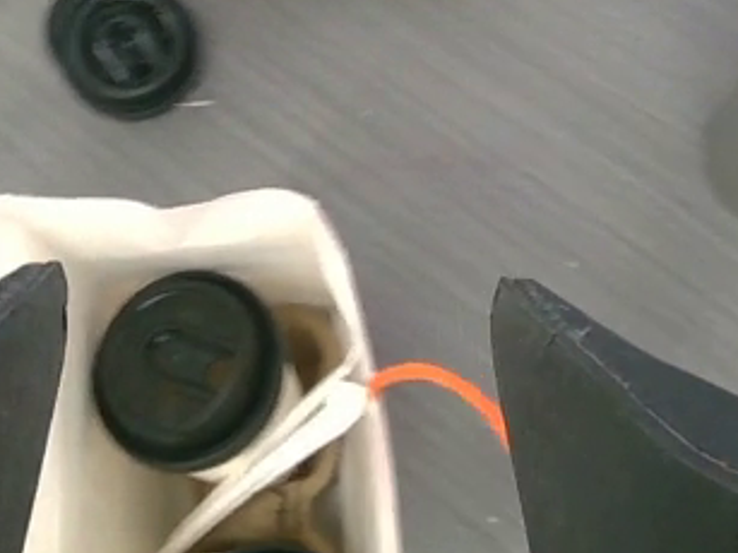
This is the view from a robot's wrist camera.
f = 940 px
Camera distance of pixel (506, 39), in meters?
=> 0.60 meters
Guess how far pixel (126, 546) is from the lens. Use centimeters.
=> 45 centimeters
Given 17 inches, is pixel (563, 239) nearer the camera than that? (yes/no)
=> no
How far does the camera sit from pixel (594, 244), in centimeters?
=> 57 centimeters
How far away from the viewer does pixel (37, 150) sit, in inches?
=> 24 inches
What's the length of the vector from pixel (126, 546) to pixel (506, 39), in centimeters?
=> 38 centimeters
